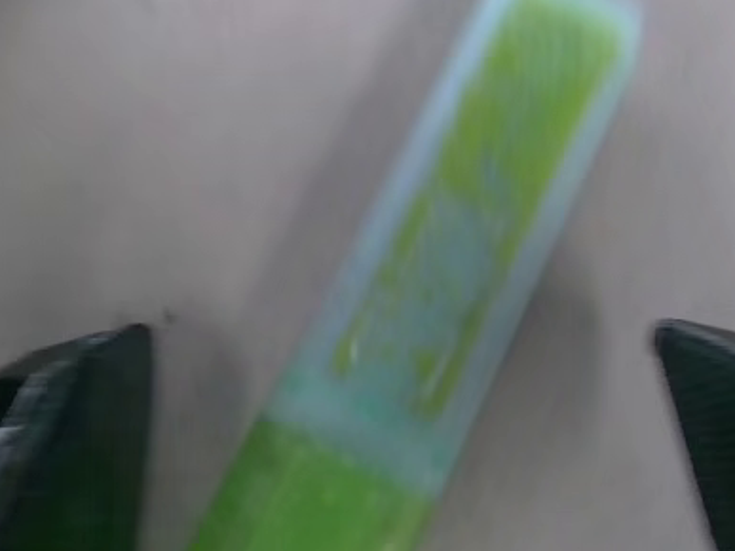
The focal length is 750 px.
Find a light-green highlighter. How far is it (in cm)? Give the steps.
Position in the image: (414, 384)
Edges: (321, 310), (485, 394)
Span in pixels = sqrt((485 - 321)**2 + (394 - 310)**2) = 184 px
Real span ~ 2.3 cm
Distance from the camera = focal length * real span / span in pixels = 750 * 2.3 / 184 = 9.4 cm
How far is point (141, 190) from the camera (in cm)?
11.0
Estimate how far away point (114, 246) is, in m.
0.107
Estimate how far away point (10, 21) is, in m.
0.114
